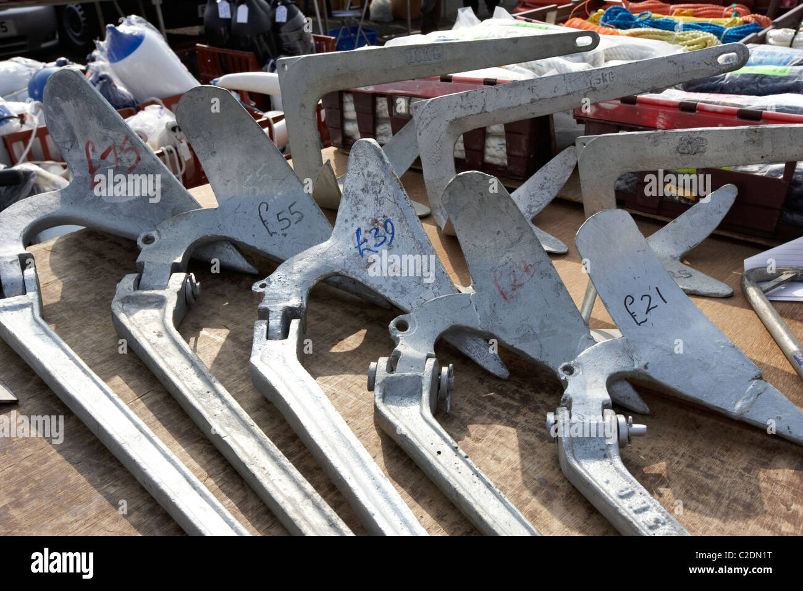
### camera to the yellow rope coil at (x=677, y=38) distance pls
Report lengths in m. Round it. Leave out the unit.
2.2

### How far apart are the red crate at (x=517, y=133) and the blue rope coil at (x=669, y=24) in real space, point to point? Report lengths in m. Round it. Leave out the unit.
0.8

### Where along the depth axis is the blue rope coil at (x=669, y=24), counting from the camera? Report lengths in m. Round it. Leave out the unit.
2.4

